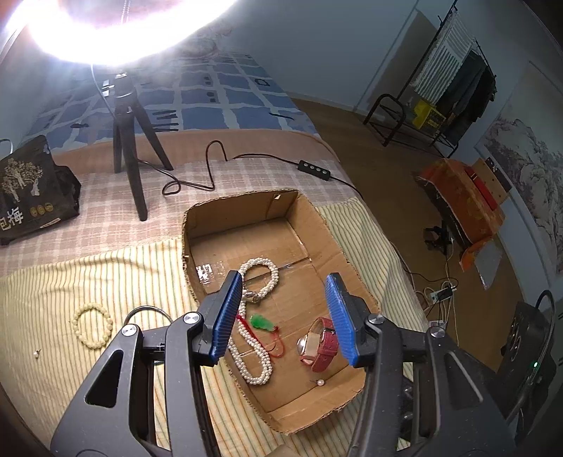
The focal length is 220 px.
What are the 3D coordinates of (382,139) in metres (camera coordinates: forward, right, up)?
(1.649, 0.874, 0.720)

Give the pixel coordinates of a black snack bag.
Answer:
(33, 192)

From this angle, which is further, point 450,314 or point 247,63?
point 247,63

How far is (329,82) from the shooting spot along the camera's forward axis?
4.966 feet

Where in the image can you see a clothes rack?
(457, 73)

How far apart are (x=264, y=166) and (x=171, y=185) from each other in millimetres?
177

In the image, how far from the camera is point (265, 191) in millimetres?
276

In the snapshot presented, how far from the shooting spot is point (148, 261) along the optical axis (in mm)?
231

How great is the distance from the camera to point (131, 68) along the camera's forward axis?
0.57 m

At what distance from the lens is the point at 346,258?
257 millimetres

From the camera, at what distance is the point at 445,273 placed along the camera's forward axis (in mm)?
911

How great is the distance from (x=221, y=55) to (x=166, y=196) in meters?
1.10

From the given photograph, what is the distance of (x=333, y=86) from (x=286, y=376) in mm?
1950

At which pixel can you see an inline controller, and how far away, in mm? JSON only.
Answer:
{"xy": [314, 167], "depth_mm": 435}

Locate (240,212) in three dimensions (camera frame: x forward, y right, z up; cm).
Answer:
(28.2, -5.4, 1.3)

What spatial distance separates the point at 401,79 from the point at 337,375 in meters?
2.38

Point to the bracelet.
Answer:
(92,326)

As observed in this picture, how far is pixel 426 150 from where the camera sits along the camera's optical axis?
2.05 metres

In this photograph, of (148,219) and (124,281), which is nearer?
(124,281)

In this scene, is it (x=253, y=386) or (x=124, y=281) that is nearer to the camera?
(x=253, y=386)

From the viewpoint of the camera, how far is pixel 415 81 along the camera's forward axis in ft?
3.97

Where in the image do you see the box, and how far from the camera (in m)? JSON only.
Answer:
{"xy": [348, 266], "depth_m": 0.256}
